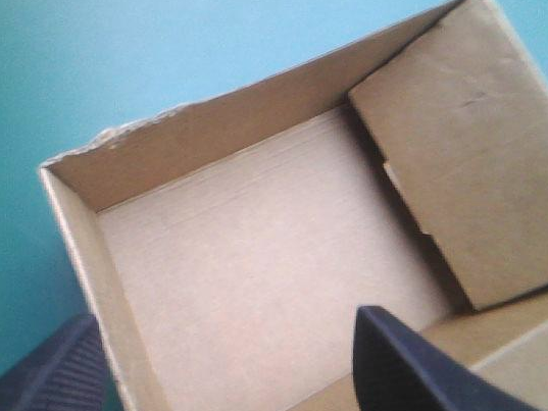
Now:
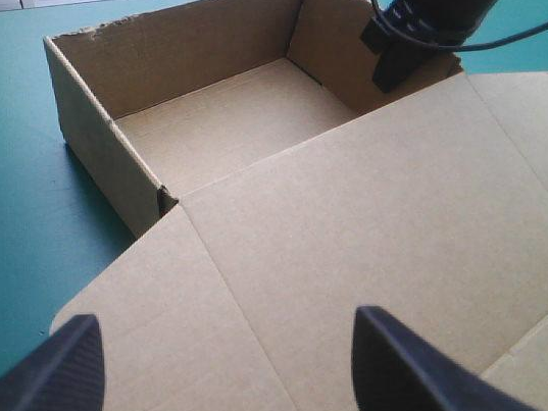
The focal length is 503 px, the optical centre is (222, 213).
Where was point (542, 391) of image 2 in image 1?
out of view
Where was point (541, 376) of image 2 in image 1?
out of view
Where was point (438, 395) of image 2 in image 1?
on the gripper
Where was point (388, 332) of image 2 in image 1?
on the gripper
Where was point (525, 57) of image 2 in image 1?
out of view
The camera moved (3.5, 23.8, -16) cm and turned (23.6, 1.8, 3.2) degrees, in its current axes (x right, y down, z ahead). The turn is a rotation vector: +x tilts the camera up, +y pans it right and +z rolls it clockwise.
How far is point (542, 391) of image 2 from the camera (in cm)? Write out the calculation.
Same point in image 1: out of view, so can't triangulate
Depth by eye ≈ 29.2 cm
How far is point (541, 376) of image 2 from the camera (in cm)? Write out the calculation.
Same point in image 1: out of view, so can't triangulate
Depth by eye ≈ 29.8 cm
